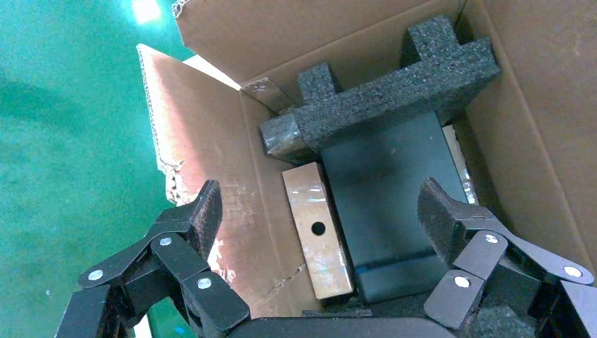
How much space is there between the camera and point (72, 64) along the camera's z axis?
1.573 feet

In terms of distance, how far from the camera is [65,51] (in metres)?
0.481

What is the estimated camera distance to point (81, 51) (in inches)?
18.68

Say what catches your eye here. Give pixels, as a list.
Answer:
- box [317,240]

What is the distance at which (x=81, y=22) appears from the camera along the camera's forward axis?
472 millimetres

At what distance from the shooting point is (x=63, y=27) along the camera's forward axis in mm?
480
